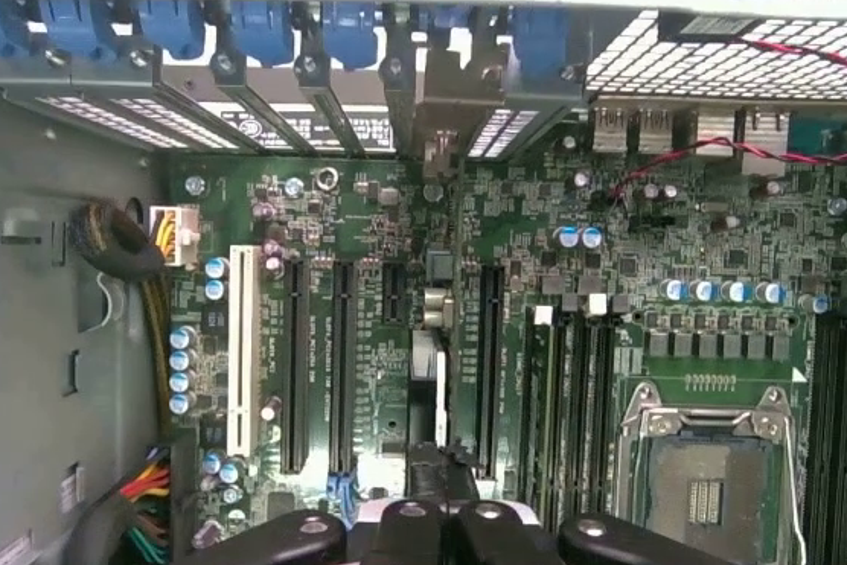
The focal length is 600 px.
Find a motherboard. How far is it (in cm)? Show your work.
Position in the image: (604, 337)
Edges: (172, 318), (834, 364)
Span in pixels = √((834 − 172)² + (364 − 318)²) = 664 px
True span ≈ 28.1 cm
Distance = focal length × true span ÷ span in pixels = 600 × 28.1 ÷ 664 = 25.4 cm
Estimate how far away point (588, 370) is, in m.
0.25
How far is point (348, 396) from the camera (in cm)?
25.5
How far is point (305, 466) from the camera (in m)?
0.26
